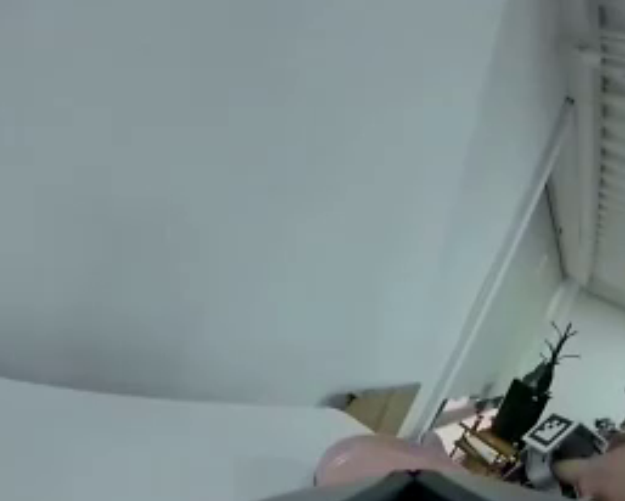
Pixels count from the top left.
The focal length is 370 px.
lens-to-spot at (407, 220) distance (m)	1.04
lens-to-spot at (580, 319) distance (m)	3.89
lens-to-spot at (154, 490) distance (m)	0.35
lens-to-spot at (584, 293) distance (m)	4.01
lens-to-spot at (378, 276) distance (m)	1.03
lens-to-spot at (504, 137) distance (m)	1.28
